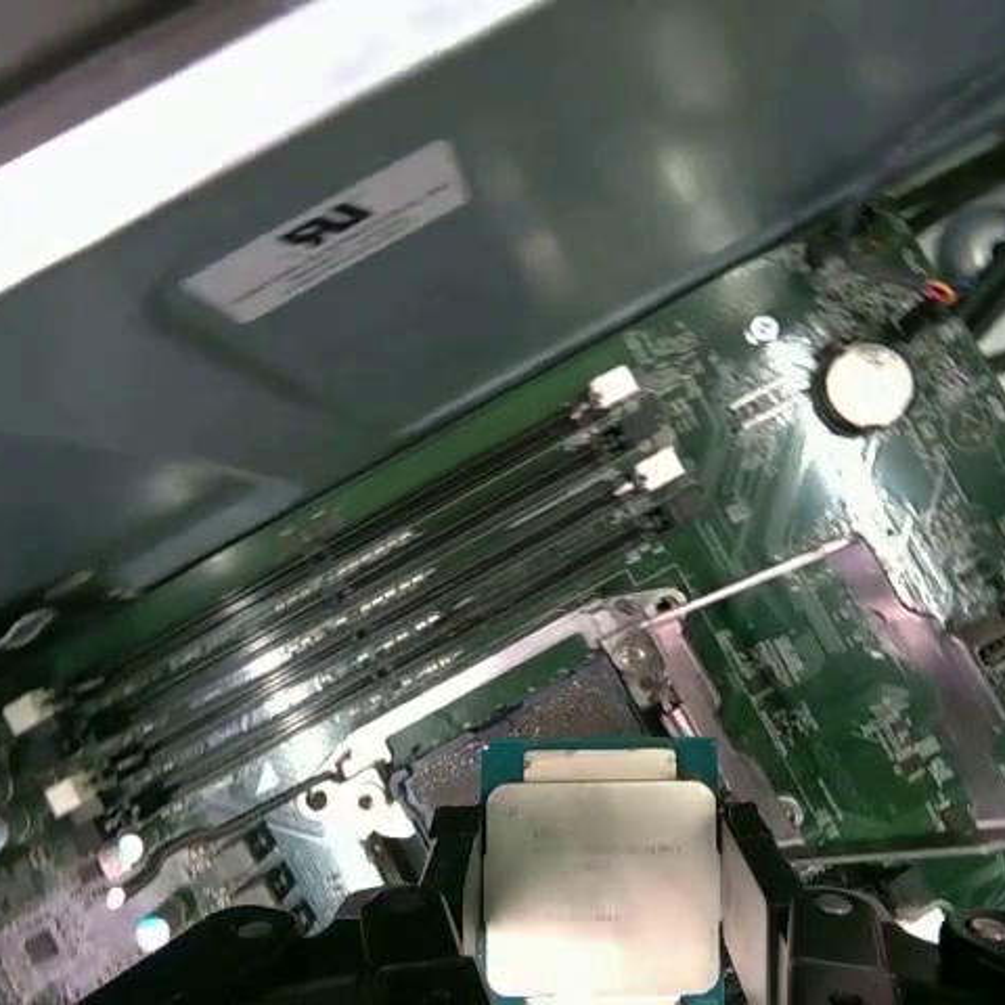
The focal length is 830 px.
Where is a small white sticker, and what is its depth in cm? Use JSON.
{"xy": [392, 204], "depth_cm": 8.8}
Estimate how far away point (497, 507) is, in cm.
19.4
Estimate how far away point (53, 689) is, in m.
0.18
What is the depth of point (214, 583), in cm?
19.6
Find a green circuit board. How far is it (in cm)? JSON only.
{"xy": [959, 511], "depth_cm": 19.7}
